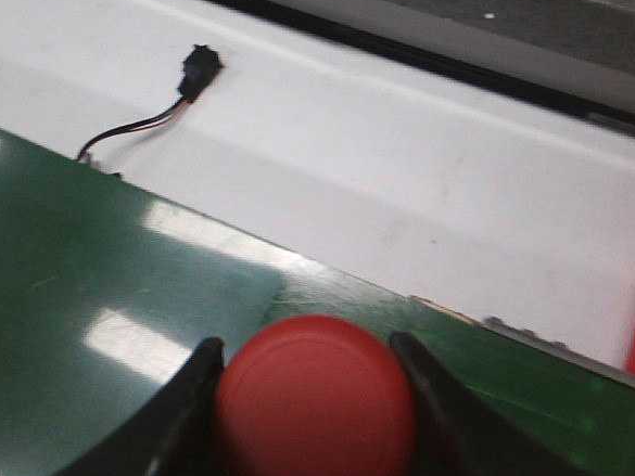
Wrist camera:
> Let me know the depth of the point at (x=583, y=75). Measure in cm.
32.7 cm
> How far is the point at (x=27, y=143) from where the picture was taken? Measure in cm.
28.5 cm
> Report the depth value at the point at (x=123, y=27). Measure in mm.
405 mm
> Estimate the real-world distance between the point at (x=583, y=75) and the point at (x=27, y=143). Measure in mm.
321 mm
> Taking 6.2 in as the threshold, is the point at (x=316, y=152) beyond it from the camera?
yes
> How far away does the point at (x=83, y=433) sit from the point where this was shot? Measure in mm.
229 mm
